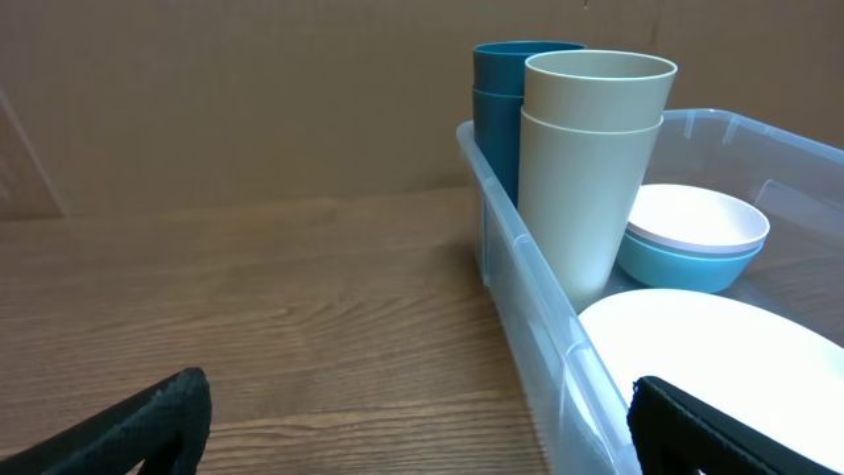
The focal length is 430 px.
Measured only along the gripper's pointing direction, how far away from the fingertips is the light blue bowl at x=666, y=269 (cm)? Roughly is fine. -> Close to 24 cm.
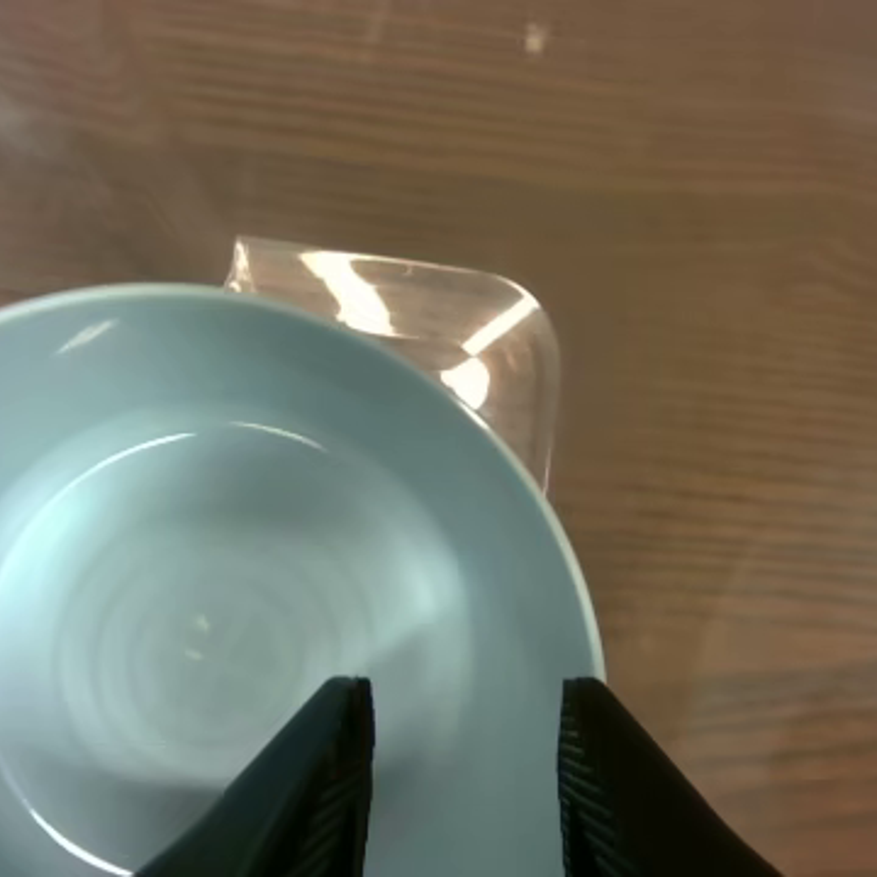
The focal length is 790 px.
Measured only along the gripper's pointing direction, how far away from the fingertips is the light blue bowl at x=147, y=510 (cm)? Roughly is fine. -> Close to 5 cm.
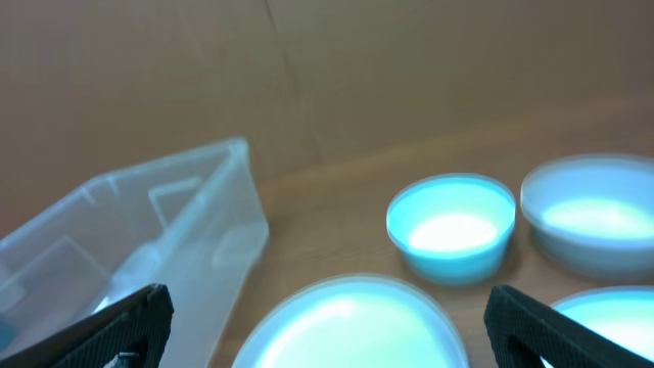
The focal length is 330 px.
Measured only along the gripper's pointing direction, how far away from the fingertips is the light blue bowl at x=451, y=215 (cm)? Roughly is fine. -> Close to 26 cm.
